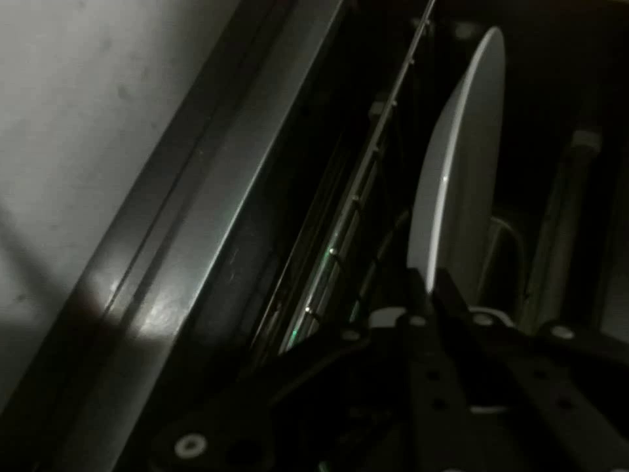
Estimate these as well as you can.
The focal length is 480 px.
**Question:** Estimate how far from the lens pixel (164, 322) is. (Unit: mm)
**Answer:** Estimated at 170 millimetres.

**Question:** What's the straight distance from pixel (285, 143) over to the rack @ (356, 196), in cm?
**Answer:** My estimate is 4.2 centimetres.

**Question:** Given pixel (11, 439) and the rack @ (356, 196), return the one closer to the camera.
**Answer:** I'd say pixel (11, 439).

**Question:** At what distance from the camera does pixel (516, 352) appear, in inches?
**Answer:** Roughly 4.0 inches.

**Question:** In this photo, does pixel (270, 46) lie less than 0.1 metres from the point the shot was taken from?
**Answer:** Nope

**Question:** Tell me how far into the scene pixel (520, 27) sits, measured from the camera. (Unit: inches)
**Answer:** It's about 9.0 inches away.

